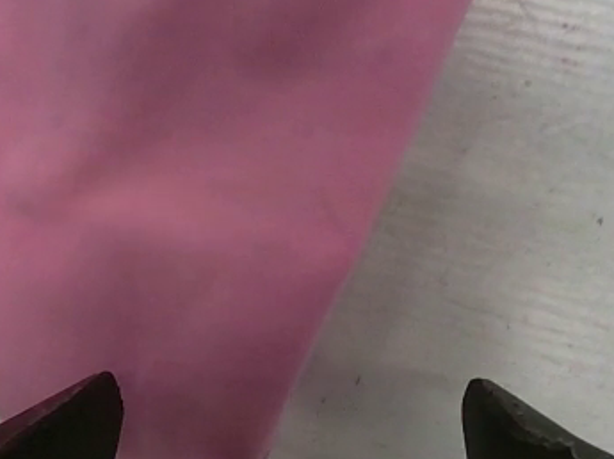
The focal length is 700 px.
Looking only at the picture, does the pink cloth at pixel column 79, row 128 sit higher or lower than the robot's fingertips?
higher
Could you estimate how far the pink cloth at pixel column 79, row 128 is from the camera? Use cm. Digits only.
16.2
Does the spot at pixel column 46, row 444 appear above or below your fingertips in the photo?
below
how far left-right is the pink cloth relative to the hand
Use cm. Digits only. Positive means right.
-5.0
